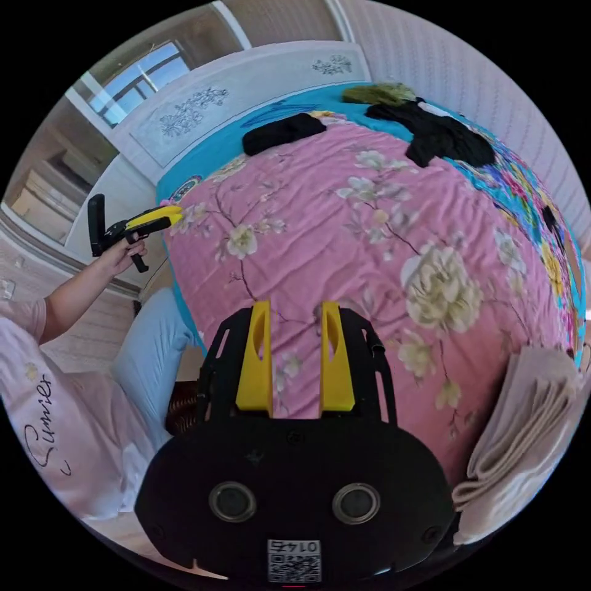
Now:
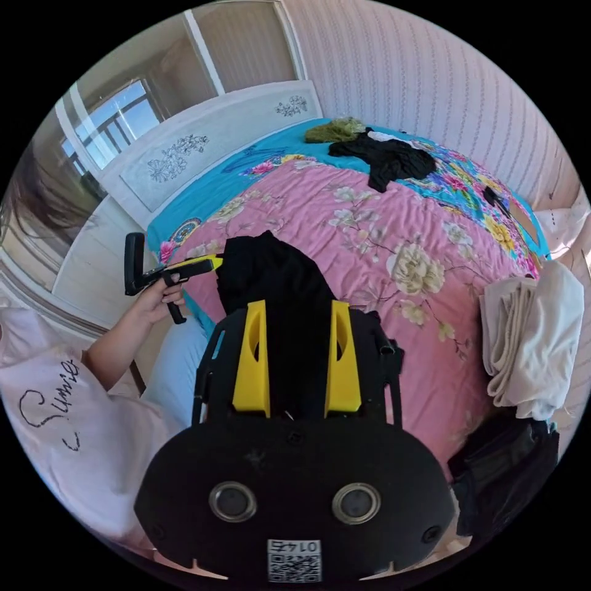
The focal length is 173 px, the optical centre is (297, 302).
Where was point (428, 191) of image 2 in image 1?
[482, 183]
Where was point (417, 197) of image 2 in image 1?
[468, 185]
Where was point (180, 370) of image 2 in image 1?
[146, 340]
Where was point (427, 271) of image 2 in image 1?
[458, 296]
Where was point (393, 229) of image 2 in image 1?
[426, 218]
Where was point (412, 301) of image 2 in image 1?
[421, 336]
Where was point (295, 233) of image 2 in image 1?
[288, 201]
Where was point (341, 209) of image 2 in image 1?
[360, 177]
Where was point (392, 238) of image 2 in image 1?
[421, 231]
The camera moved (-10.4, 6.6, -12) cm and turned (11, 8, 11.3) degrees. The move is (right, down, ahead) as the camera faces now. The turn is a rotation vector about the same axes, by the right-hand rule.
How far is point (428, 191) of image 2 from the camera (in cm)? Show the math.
Match in image 1: (482, 183)
Lens distortion: too large to triangulate
Estimated depth ≈ 51.9 cm
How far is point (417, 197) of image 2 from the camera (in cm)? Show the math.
Match in image 1: (468, 185)
Lens distortion: too large to triangulate
Estimated depth ≈ 50.2 cm
